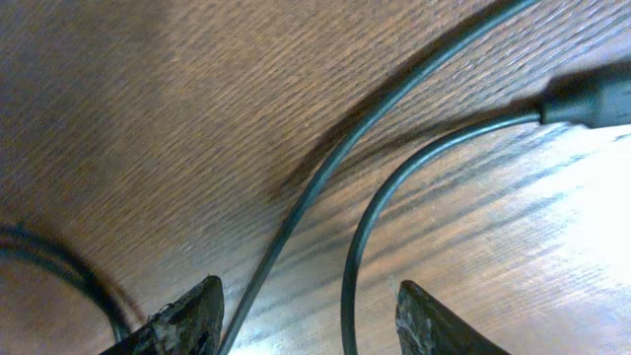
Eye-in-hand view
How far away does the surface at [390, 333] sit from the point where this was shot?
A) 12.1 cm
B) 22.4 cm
A) 12.1 cm
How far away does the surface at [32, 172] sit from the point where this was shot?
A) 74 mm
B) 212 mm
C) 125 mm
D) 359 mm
C) 125 mm
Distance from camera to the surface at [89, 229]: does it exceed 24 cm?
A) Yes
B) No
B) No
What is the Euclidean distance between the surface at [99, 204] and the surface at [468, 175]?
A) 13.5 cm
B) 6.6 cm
A) 13.5 cm
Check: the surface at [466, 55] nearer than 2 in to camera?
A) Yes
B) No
B) No
